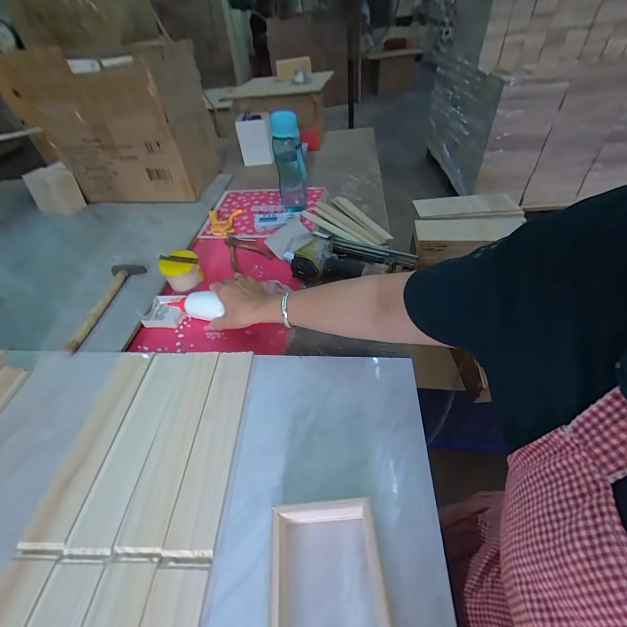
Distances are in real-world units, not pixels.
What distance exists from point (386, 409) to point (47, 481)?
18.06 inches

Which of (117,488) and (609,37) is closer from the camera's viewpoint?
(117,488)

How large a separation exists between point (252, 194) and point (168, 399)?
73.7cm

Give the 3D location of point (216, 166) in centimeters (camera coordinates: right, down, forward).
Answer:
(-34.5, -52.4, 108.2)

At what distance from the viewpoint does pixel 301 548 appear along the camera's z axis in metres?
0.328

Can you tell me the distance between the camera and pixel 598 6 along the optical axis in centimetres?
144.5

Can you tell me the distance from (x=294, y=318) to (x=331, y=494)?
237 mm

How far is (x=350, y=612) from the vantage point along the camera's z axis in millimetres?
296

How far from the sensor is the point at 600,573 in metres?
0.150

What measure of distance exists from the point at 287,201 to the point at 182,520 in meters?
0.940

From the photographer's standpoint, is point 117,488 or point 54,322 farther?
point 54,322

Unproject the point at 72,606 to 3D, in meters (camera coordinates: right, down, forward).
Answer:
(-0.246, 0.300, 0.311)

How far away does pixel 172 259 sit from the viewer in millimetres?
660

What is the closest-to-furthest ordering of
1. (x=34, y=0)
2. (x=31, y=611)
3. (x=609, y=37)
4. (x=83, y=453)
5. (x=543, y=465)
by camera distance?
(x=543, y=465) < (x=31, y=611) < (x=83, y=453) < (x=34, y=0) < (x=609, y=37)

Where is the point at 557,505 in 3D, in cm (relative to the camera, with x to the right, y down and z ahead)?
(14.4, 11.4, 18.0)

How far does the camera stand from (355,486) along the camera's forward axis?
0.375 m

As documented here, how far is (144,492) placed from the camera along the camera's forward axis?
379 mm

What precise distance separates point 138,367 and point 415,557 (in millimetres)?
474

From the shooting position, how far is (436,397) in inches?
29.23

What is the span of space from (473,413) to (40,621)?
36.50 inches

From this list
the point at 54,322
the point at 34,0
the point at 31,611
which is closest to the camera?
the point at 31,611

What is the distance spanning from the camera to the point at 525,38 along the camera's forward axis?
1.579 m
